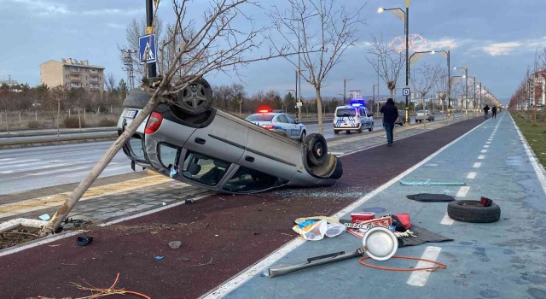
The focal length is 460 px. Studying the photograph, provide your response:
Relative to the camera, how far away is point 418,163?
13.0m

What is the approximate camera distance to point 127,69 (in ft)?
74.7

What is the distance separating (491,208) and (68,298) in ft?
17.2

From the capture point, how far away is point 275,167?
8.25m

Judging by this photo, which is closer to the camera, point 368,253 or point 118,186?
point 368,253

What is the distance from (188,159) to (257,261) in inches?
121

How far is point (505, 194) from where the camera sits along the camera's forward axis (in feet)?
26.6

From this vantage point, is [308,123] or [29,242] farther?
[308,123]

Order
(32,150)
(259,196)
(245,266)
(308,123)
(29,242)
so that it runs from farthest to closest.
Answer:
(308,123)
(32,150)
(259,196)
(29,242)
(245,266)

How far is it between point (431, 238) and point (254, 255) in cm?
209

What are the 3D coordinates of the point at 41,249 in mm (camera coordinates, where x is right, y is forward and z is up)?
(-2627, 5176, -1137)

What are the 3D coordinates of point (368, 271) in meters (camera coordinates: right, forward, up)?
(0.92, 4.39, -1.17)

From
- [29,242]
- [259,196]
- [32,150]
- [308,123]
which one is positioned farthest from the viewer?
[308,123]

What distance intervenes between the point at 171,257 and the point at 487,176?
800 centimetres

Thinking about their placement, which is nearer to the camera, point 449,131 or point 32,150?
point 32,150

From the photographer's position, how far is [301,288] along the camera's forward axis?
3.99 meters

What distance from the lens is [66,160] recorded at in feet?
52.5

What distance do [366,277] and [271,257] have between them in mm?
1071

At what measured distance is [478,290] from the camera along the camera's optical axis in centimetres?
387

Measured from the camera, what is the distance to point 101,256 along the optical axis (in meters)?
4.92

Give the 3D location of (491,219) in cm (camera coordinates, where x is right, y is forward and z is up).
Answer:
(293, 612, -94)

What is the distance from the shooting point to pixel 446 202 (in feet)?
24.5

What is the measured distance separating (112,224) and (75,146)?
60.0ft
